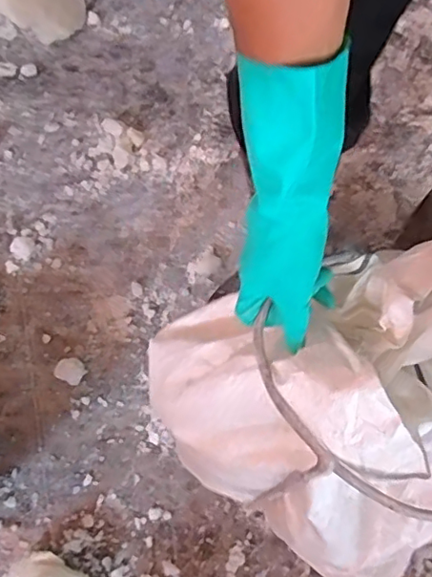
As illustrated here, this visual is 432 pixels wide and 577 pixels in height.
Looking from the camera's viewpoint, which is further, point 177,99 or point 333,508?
point 177,99

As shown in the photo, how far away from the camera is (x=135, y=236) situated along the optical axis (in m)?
1.046

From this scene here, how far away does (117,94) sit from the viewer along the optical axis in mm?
1202

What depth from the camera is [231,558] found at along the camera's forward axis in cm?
82.0

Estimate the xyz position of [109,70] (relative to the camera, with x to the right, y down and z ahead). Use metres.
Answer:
(-0.225, -0.457, 1.239)

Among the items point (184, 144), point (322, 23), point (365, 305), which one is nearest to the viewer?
point (322, 23)

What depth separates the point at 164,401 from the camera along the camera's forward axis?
2.041ft

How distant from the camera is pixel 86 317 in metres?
0.982

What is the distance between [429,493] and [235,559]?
337 mm

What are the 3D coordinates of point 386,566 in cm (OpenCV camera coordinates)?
(23.0, 37.3, 72.4)

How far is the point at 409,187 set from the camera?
3.510 feet

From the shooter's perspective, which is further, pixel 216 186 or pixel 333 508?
pixel 216 186

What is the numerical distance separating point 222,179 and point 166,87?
27.2 centimetres

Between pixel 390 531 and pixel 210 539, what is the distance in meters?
0.298

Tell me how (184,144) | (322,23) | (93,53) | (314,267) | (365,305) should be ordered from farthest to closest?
(93,53) → (184,144) → (365,305) → (314,267) → (322,23)

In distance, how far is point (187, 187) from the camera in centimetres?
107.8

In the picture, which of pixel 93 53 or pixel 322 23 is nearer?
pixel 322 23

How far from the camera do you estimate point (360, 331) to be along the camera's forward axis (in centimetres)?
58.8

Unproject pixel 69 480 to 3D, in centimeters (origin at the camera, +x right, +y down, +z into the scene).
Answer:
(-23.0, 30.2, 86.5)

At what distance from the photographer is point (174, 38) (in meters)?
1.269

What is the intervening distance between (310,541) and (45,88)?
3.367 ft

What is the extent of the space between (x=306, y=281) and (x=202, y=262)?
54.9 centimetres

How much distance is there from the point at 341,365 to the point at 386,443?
0.253 feet
